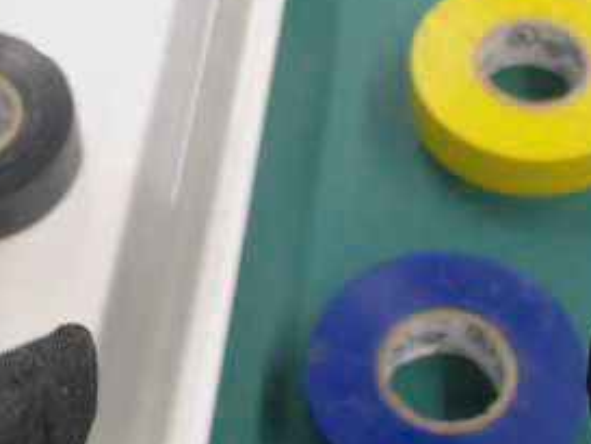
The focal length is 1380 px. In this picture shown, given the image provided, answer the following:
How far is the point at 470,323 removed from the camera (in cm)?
36.8

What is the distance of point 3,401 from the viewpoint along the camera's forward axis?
13.5cm

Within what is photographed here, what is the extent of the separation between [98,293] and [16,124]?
0.055 meters

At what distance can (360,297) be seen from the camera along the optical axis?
1.219ft

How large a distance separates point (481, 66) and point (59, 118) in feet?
0.421

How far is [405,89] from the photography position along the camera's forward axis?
0.437 metres

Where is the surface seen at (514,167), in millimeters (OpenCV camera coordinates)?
(64, -16, 402)

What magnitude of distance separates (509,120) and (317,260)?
0.070m

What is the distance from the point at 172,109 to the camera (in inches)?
16.95

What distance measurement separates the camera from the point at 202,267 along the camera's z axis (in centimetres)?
34.8

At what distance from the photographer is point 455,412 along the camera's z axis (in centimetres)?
37.1

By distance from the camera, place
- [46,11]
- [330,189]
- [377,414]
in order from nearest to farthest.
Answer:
[377,414]
[330,189]
[46,11]

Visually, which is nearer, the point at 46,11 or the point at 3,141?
the point at 3,141

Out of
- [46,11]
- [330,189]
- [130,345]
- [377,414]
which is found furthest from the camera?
[46,11]

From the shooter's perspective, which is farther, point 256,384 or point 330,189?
point 330,189

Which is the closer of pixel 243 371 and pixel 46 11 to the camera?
pixel 243 371

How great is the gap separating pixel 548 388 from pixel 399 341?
0.042 meters

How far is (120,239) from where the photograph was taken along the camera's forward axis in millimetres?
402

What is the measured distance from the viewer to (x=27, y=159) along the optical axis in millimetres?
393

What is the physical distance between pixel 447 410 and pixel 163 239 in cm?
9.7

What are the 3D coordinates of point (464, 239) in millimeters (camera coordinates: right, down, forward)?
(50, 5, 404)

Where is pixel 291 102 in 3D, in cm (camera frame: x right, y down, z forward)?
(-0.1, -3.7, 43.5)

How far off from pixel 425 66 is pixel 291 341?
9.6 cm
